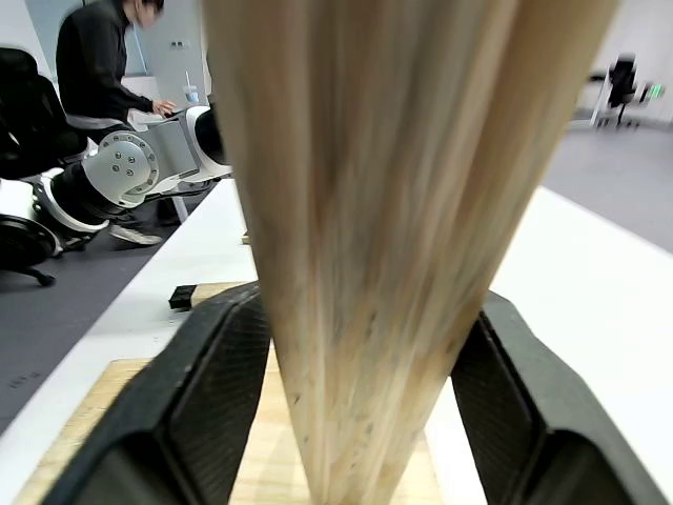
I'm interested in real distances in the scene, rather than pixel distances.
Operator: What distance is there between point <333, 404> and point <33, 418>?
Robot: About 0.312 m.
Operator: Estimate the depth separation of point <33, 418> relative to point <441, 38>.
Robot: About 0.210 m.
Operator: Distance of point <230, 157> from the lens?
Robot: About 0.053 m.
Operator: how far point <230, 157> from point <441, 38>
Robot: About 0.035 m.
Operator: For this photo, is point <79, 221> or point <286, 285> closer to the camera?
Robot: Point <286, 285>.
